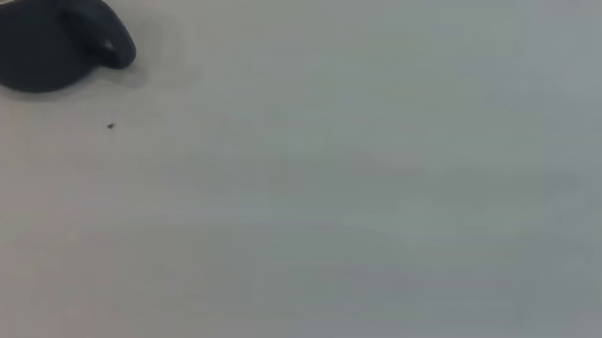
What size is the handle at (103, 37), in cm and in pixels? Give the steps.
True span ≈ 5.7 cm
Edges: (76, 2), (126, 66)
Span in the image = √((126 − 76)² + (66 − 2)²) = 81 px
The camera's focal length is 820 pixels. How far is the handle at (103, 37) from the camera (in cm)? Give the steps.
Distance from the camera = focal length × true span / span in the image = 820 × 5.7 / 81 = 57.7 cm
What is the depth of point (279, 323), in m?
0.495
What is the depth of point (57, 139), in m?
0.568
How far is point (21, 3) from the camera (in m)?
0.517
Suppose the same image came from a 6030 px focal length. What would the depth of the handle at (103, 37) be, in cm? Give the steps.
Distance from the camera = focal length × true span / span in the image = 6030 × 5.7 / 81 = 424.3 cm
